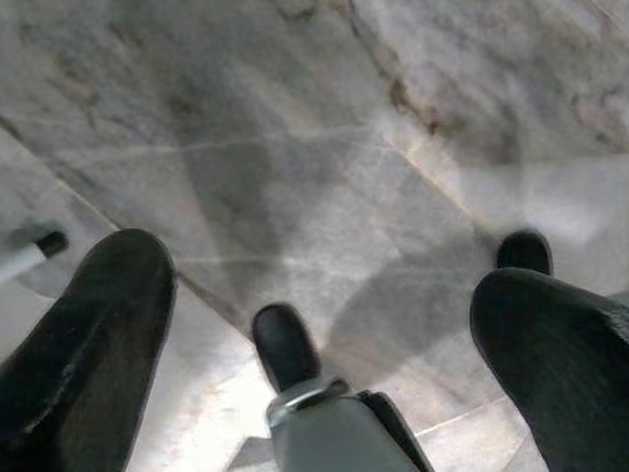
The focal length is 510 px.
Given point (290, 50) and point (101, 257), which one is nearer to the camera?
point (101, 257)

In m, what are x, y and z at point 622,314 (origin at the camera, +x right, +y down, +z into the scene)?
(0.044, 0.011, 0.073)

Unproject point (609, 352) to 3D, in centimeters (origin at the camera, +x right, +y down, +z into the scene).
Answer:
(3.9, 1.5, 6.7)

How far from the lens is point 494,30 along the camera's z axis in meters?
0.661

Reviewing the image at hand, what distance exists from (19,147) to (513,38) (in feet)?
2.098

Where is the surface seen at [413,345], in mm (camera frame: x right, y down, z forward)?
(129, 144, 660)

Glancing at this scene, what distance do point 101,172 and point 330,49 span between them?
32.5cm

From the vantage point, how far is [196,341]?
2.078 ft

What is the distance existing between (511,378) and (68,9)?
69.0 centimetres

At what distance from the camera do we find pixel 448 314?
2.178 ft

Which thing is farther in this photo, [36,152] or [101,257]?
[36,152]

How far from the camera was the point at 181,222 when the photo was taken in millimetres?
630

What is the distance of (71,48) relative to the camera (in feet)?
2.014

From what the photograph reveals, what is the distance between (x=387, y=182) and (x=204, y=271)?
0.259 meters

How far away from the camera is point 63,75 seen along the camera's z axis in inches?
24.20

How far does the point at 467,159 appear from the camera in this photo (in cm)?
66.2

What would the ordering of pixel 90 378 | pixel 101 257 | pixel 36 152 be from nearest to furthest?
pixel 90 378 < pixel 101 257 < pixel 36 152

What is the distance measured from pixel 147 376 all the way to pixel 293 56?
1.978 feet

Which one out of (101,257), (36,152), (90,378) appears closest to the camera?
(90,378)

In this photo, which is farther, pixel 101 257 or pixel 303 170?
pixel 303 170

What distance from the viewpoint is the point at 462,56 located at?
0.658 meters

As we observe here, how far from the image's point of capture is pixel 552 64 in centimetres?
66.9

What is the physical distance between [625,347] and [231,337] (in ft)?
1.970
